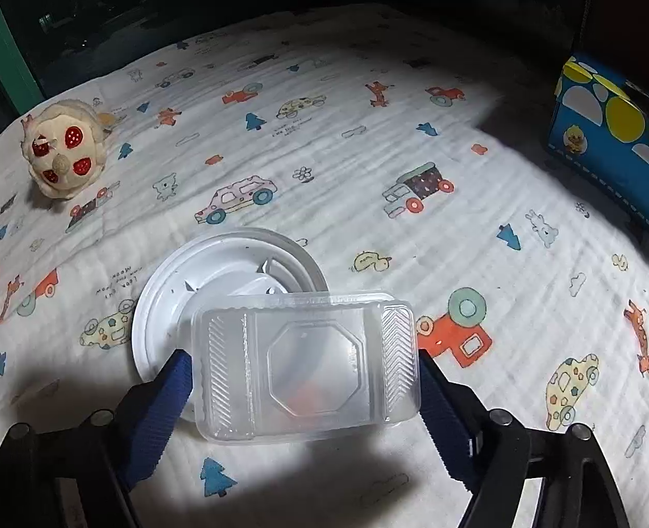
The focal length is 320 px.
What depth does the camera see the white round plastic lid at x=215, y=280 at?
Somewhere near 16.5 cm.
Along the viewing direction, how far away is the plush toy at x=62, y=152?
Depth: 18.0 cm.
The point at x=524, y=379 and the point at x=465, y=190: which of them is farther from the lens?
That would be the point at x=465, y=190.
Is the point at x=189, y=484 nearer to the point the photo was taken from than the point at x=92, y=370? Write 1 for yes and 0 for no.
1
How far off is the point at x=488, y=413 from whoever took this picture?
Roughly 7.6 cm from the viewpoint.
From the camera, how far is the point at x=508, y=420?
Depth: 7.1 cm.
